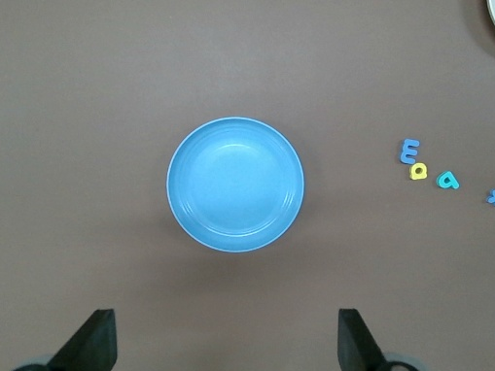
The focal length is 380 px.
(1) The blue plate @ (x=234, y=176) less wide than 100 mm? Reply YES or NO.
Solution: NO
(2) How far back from the lens is the blue plate @ (x=234, y=176), in mm?
Solution: 559
